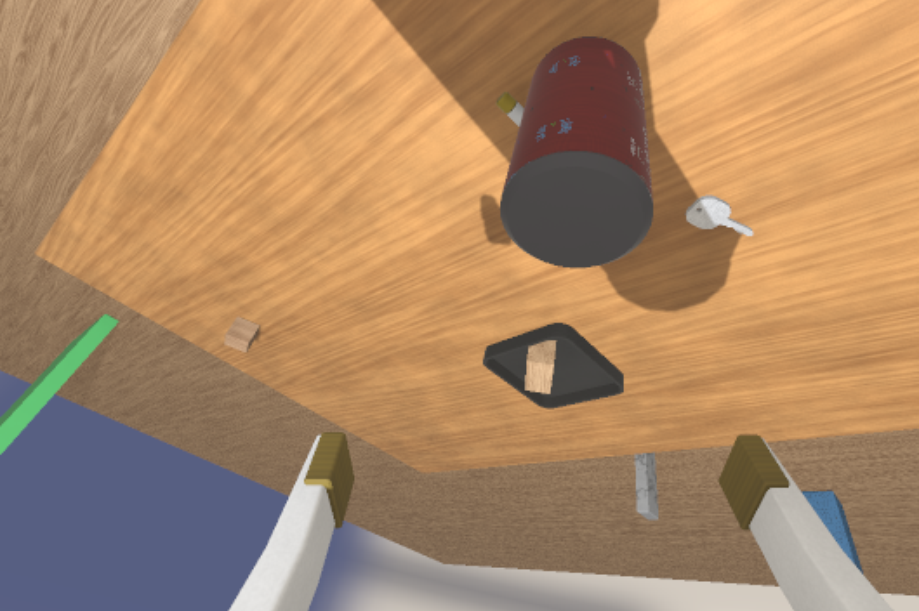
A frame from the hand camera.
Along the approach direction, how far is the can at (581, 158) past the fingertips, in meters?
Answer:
0.092 m
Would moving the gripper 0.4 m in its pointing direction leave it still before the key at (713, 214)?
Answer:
no
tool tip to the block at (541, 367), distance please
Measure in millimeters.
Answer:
342 mm
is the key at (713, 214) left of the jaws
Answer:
no
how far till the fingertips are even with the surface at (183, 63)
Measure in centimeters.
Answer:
26.5 cm
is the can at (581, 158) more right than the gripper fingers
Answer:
yes
